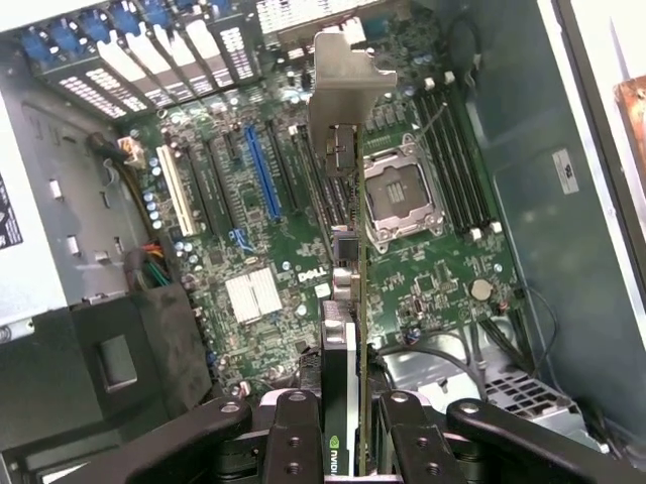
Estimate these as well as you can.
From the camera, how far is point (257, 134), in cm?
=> 38.0 centimeters
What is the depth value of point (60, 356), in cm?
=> 23.1 centimeters
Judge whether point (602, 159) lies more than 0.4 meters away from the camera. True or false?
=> false
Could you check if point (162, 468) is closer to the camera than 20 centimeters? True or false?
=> true
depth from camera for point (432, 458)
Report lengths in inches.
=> 3.0 inches
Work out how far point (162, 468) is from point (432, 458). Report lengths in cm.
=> 5.4 centimeters
